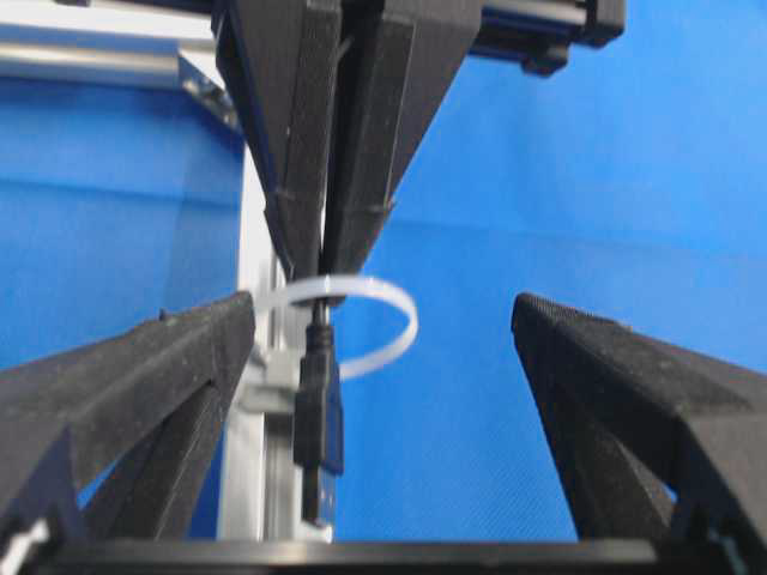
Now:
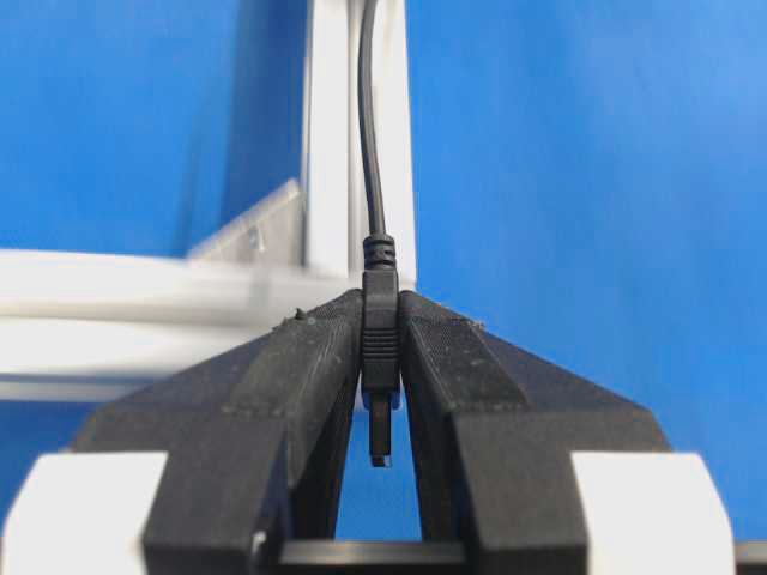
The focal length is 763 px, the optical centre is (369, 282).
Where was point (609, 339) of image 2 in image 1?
out of view
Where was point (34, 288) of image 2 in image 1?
out of view
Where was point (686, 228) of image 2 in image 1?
out of view
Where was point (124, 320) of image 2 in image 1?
out of view
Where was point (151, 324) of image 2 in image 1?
out of view
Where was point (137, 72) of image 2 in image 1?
out of view
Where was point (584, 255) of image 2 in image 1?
out of view
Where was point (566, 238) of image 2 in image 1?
out of view
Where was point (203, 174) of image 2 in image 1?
out of view
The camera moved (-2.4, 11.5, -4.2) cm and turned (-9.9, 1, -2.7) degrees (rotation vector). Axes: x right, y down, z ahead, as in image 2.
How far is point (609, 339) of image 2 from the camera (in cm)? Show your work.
Same point in image 1: out of view, so can't triangulate
Depth ≈ 24.1 cm
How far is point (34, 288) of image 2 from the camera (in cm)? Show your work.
Same point in image 1: out of view, so can't triangulate
Depth ≈ 17.8 cm
